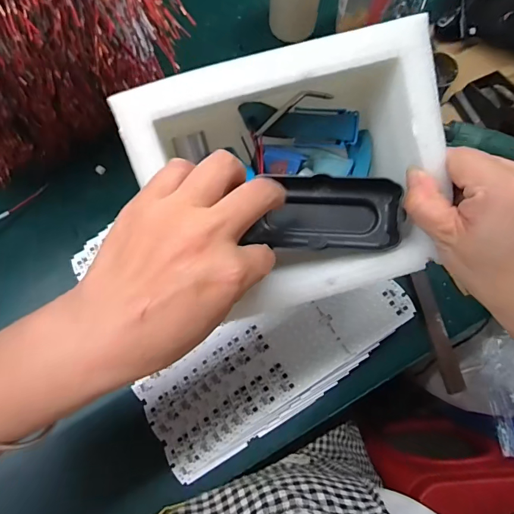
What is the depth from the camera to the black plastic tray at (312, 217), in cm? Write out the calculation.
Edges: (241, 237), (400, 241)
Physical span across the line of sight ≈ 11.6 cm
Span in the image = √((400 − 241)² + (241 − 237)²) = 159 px
Focal length ≈ 390 px
Depth = focal length × physical span / span in the image = 390 × 11.6 / 159 = 28.5 cm
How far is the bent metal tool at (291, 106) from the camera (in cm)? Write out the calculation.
Edges: (253, 135), (330, 94)
Physical span across the line of sight ≈ 6.7 cm
Span in the image = √((330 − 253)² + (135 − 94)²) = 87 px
Depth = focal length × physical span / span in the image = 390 × 6.7 / 87 = 30.0 cm
